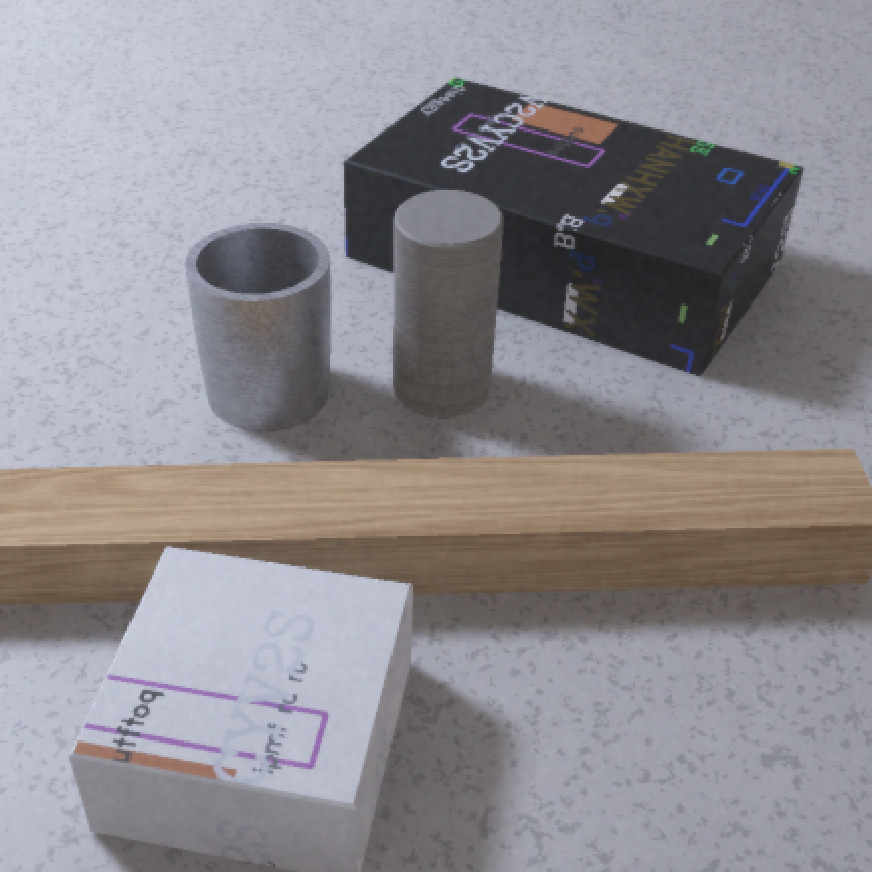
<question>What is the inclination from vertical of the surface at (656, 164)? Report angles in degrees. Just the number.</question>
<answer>90</answer>
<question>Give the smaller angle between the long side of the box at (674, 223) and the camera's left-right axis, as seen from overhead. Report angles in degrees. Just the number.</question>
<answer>30</answer>
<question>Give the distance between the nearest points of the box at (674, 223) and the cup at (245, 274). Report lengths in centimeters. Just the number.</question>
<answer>6.3</answer>
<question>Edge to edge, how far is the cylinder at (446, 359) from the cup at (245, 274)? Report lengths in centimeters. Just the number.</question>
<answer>2.0</answer>
